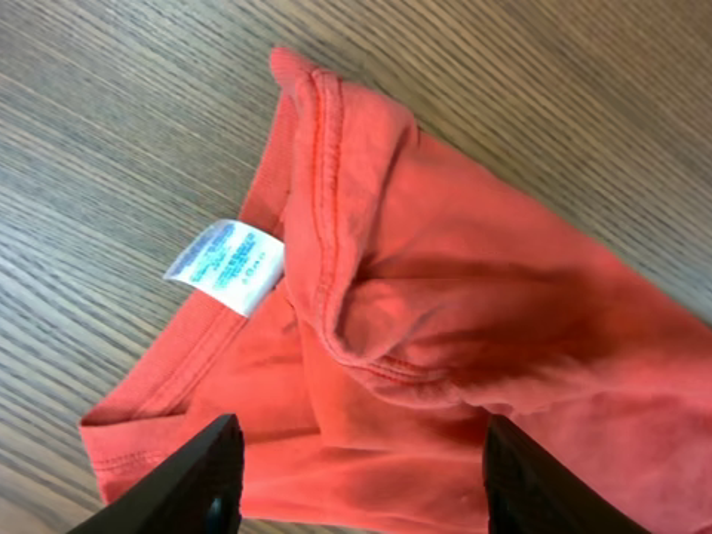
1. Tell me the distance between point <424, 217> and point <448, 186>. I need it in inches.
0.5 in
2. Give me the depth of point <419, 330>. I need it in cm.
18.0 cm
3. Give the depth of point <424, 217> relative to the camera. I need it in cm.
17.2 cm
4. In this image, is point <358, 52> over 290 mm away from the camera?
no
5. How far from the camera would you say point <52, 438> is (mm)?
209 mm
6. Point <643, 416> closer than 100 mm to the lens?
no
